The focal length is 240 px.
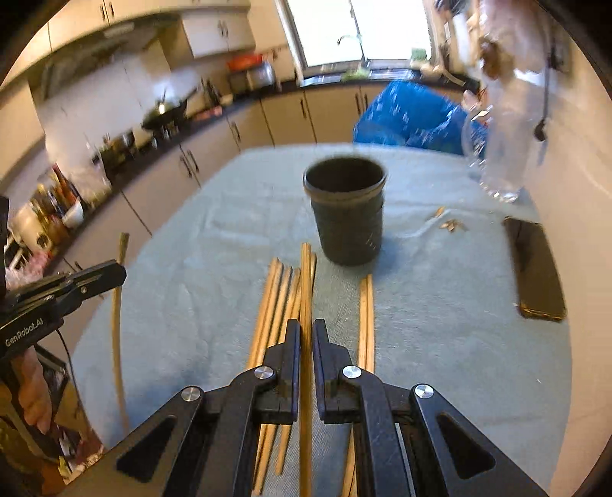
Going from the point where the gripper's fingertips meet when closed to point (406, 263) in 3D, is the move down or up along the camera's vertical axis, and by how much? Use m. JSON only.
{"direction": "up", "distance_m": 0.037}

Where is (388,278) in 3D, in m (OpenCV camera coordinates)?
(0.093, 0.016, 0.238)

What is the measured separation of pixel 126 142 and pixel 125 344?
3.758ft

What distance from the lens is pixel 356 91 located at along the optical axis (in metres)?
1.064

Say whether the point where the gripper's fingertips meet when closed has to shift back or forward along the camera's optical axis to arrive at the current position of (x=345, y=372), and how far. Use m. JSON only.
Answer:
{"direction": "back", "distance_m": 0.052}

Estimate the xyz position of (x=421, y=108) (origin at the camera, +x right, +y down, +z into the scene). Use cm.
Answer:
(36.7, -47.6, 53.0)

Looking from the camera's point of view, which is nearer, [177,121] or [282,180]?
[282,180]

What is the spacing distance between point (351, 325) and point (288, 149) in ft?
1.558

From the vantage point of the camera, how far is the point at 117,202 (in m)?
0.760

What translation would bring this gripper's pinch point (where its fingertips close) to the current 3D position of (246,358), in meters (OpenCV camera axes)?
(-0.055, 0.057, 0.085)

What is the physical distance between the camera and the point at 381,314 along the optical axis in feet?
0.703

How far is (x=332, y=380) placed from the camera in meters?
0.077

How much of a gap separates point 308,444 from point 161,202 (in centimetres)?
118.9

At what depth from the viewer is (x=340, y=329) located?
0.705ft

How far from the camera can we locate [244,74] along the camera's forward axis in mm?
1162

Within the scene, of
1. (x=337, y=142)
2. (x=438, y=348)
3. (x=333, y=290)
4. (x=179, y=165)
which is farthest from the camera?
(x=337, y=142)

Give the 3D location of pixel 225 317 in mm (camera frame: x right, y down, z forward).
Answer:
(-87, 61, 253)

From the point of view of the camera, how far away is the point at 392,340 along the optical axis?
194 millimetres

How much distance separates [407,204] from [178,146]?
1.138 meters

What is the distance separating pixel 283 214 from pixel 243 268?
0.364ft

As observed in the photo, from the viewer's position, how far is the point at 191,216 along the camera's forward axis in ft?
1.397

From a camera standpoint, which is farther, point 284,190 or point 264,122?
point 264,122

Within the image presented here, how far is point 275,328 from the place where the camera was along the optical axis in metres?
0.228

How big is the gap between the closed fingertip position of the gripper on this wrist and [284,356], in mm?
41

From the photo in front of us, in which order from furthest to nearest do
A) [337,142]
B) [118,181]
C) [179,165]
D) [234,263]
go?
[337,142] > [179,165] > [118,181] > [234,263]

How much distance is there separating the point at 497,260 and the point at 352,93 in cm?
132.4

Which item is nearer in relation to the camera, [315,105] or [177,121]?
[177,121]
